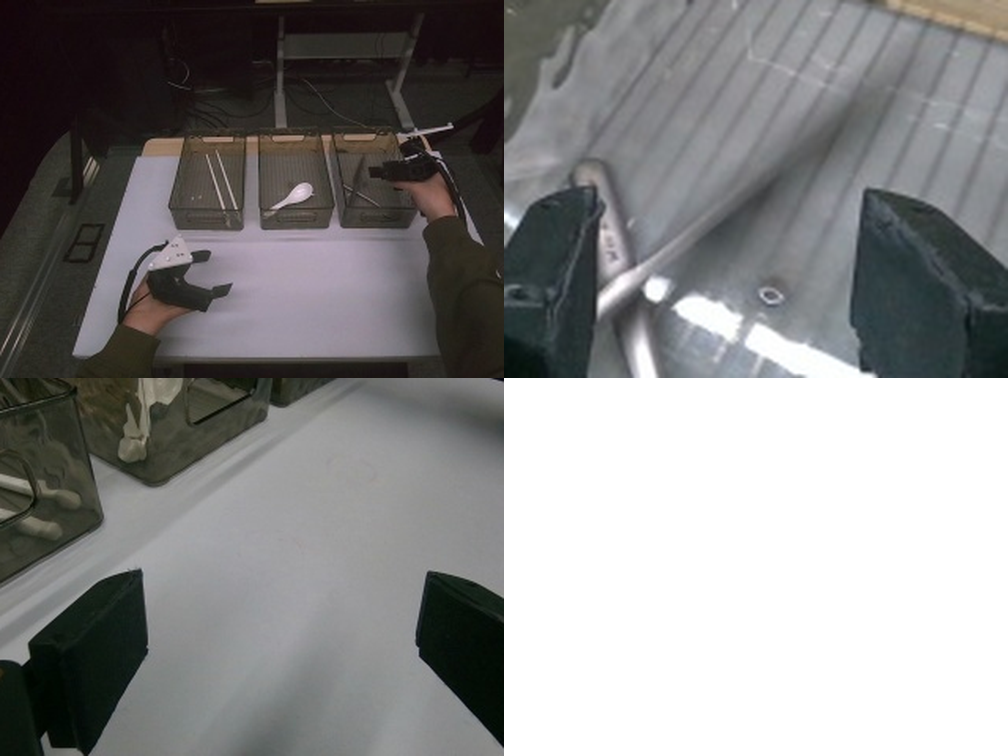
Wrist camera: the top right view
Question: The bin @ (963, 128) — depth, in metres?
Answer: 0.216

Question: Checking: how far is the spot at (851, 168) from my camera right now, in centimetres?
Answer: 20.9

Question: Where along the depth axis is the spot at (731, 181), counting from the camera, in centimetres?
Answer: 20.7

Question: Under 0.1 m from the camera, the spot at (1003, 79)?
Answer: no

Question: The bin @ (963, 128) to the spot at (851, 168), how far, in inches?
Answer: 1.5

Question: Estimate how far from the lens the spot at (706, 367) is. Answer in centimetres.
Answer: 17.8

